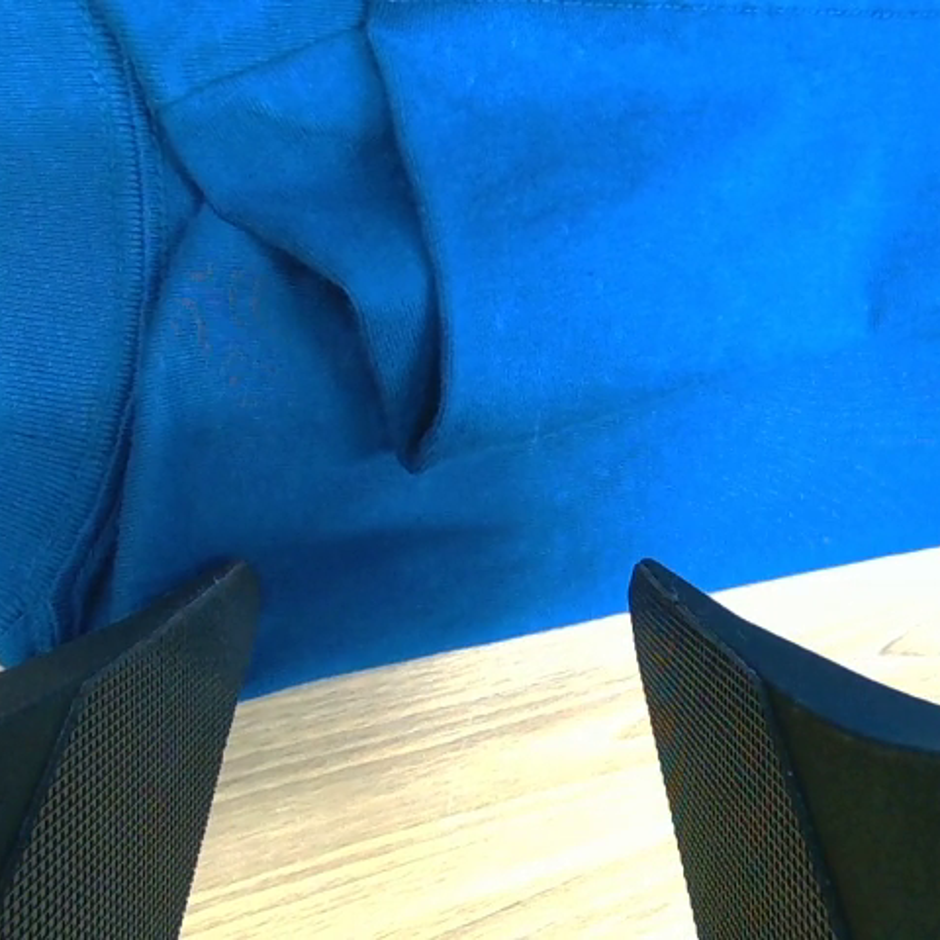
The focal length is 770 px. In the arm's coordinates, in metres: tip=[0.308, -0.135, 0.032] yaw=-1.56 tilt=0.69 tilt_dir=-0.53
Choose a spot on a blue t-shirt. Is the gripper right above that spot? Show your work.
Blue t-shirt: pixel (439, 312)
Where the gripper would land: (411, 549)
Offset right in the picture ~ -0.002 m
Offset up in the picture ~ 0.051 m
Picture right, in the arm's axes = (cos(yaw), sin(yaw)) = (cos(-1.56), sin(-1.56)) = (0.011, -1.000)
Picture up, in the arm's axes = (-sin(yaw), cos(yaw)) = (1.000, 0.011)
Move = offset right * picture right + offset up * picture up = -0.002 * (0.011, -1.000) + 0.051 * (1.000, 0.011) = (0.051, 0.003) m
Target = tip + move = (0.308, -0.135) + (0.051, 0.003) = (0.359, -0.132) m
Distance to move = sqrt(0.051**2 + 0.003**2) = 0.051 m
Lined up (within 0.02 m)? 0.051 >= 0.02, so no
